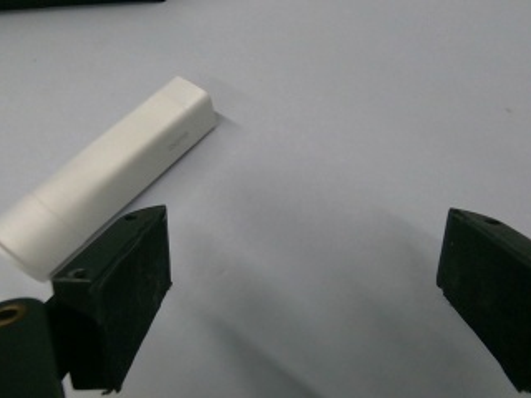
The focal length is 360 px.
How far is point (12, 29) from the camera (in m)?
0.20
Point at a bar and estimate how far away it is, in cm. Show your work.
Pixel: (103, 178)
Endpoints: (11, 256), (211, 101)
Size in pixels = √((211 - 11)² + (256 - 101)²) = 253 px
Real size ≈ 8.7 cm
Distance = focal length × real size / size in pixels = 360 × 8.7 / 253 = 12.4 cm
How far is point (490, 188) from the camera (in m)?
0.14
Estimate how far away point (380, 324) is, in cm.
11.8
